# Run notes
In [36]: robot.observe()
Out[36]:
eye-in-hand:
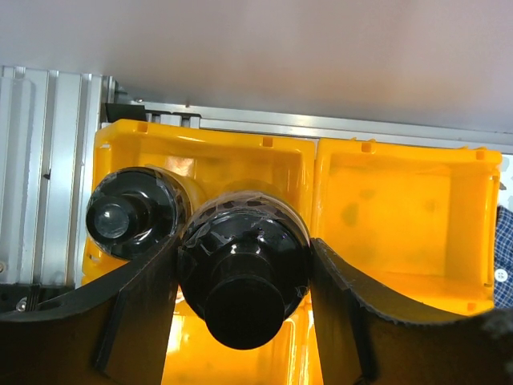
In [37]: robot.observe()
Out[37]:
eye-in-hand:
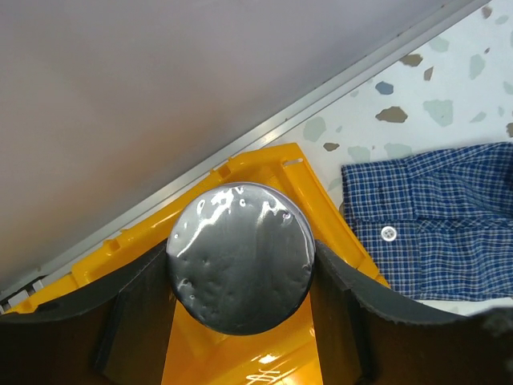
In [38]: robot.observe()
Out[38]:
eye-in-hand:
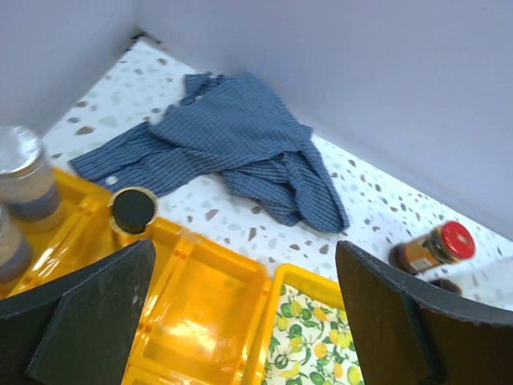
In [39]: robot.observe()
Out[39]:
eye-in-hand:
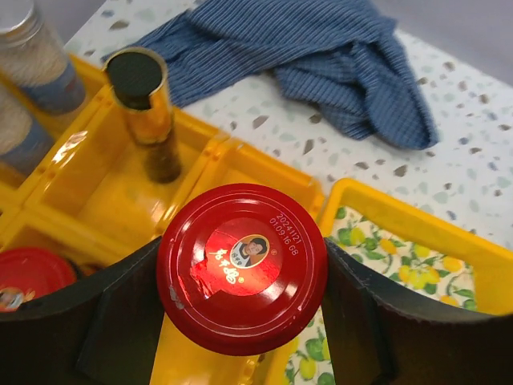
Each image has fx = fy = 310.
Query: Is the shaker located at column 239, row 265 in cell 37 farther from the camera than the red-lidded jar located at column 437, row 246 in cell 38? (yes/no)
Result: No.
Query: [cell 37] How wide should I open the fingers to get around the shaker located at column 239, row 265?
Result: 5.6 centimeters.
